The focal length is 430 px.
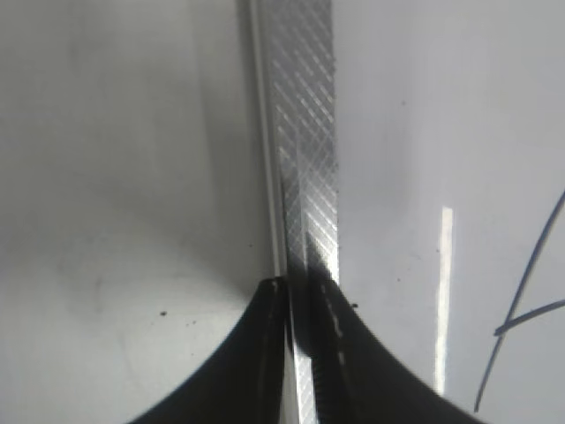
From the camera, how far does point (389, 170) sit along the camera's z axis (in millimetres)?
115

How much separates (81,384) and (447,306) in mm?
108

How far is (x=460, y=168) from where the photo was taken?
0.121 meters

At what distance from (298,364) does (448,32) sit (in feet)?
0.315

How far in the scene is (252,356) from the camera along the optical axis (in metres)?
0.081

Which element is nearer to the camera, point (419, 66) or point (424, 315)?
point (419, 66)

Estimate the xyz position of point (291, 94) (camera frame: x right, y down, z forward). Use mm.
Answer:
(2, -24, 99)

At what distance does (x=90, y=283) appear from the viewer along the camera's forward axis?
0.110 m

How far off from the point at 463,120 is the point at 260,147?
55 mm

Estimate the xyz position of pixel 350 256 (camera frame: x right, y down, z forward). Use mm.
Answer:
(19, 16, 121)

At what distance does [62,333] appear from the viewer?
0.369 feet

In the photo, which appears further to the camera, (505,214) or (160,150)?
(505,214)

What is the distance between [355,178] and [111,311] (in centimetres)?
7.2

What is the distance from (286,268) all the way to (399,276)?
0.119 feet

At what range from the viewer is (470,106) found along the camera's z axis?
0.116 metres

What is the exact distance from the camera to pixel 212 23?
3.78 inches

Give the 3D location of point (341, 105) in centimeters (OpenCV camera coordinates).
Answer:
(1.4, -2.3, 10.6)

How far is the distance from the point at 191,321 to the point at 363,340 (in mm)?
53

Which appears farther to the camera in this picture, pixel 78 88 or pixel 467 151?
pixel 467 151

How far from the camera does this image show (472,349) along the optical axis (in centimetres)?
14.5

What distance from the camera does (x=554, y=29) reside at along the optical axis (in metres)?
0.114
